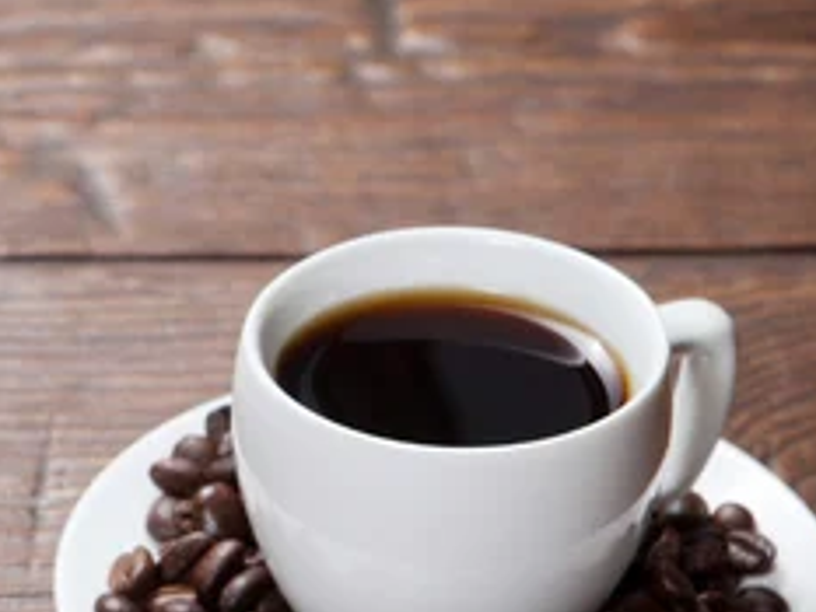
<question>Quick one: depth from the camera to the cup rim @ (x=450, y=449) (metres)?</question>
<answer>0.660</answer>
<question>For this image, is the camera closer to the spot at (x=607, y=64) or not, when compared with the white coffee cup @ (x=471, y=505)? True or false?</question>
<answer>False</answer>
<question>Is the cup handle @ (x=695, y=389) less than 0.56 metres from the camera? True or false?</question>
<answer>False</answer>
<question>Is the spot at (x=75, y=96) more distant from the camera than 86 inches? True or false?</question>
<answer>False</answer>
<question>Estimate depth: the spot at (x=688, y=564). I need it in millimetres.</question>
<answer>719</answer>
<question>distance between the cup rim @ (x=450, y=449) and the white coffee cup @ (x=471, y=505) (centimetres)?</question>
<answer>1.1</answer>
